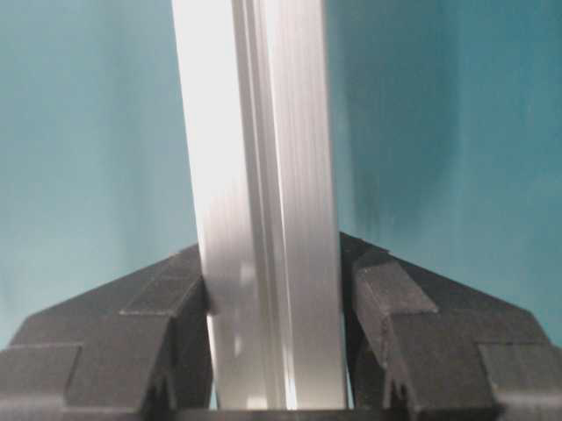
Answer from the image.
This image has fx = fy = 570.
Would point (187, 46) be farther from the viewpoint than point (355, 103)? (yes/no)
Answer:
No.
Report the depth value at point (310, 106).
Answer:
110 mm.
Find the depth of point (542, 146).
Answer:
284 mm.
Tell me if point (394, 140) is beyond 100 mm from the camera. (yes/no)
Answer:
Yes.
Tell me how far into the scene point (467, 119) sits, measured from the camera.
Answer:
282 mm.
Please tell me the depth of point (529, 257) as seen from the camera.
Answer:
304 mm.
